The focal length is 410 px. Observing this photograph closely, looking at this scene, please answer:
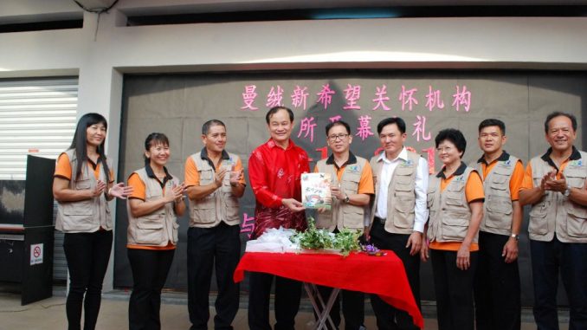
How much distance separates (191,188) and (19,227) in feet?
8.64

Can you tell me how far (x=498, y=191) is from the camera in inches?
129

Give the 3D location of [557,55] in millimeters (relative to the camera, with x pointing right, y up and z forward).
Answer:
(2902, 1197, 4535)

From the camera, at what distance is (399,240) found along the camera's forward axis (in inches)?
127

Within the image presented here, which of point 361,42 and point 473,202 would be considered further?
point 361,42

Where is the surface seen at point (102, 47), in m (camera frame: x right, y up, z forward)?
(-2.35, 1.45, 5.09)

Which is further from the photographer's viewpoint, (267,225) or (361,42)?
(361,42)

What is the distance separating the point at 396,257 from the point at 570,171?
4.93 ft

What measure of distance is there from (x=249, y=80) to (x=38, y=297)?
3.49m

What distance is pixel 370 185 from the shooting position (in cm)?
334

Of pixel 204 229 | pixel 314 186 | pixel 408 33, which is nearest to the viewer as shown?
pixel 314 186

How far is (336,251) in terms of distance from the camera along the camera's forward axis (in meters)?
2.81

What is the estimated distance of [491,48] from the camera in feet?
15.0

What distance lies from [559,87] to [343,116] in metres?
2.49

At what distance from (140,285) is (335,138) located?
1.90m

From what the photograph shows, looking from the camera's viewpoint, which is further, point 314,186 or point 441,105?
point 441,105

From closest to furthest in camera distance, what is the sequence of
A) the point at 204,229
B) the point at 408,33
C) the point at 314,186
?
the point at 314,186 < the point at 204,229 < the point at 408,33

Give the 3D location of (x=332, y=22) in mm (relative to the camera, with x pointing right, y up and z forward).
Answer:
(458, 1661, 4805)

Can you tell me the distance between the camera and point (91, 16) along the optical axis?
515 centimetres

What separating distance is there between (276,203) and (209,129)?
87 cm

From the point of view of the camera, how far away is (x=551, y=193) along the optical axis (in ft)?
10.3

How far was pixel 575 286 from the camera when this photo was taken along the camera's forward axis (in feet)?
9.73

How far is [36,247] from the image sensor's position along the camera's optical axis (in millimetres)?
4652
